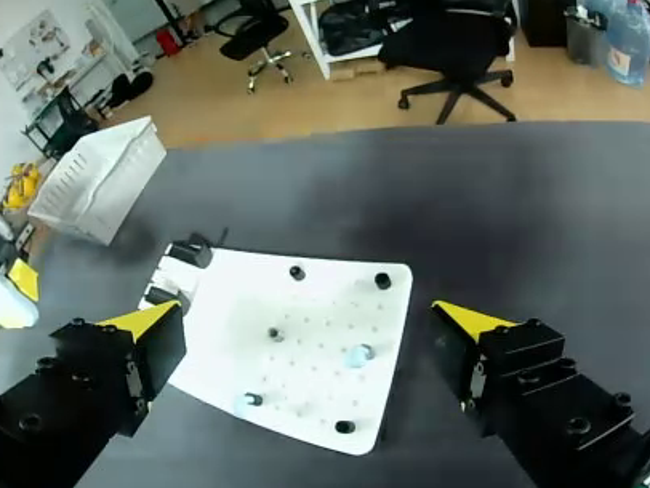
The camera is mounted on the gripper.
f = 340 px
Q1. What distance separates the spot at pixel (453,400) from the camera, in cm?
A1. I'd say 21.3 cm.

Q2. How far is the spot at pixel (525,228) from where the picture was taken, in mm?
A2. I'd estimate 258 mm.

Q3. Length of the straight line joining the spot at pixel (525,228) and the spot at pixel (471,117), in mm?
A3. It's about 1299 mm.

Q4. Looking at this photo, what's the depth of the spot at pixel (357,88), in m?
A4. Roughly 1.785 m from the viewpoint.

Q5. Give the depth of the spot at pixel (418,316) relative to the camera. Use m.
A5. Around 0.259 m.

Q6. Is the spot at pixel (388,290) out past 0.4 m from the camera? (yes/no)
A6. no

